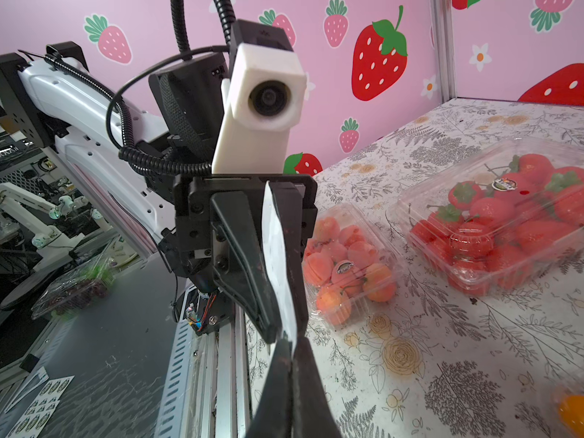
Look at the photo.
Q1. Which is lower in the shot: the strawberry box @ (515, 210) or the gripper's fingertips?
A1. The gripper's fingertips

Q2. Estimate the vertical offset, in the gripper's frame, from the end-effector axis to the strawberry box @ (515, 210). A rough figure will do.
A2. Down by 3 cm

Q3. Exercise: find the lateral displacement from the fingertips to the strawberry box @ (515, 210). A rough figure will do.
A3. Right by 25 cm

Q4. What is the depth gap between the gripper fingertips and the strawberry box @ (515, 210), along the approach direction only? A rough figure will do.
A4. 19 cm

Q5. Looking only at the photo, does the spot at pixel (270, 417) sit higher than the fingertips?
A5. No

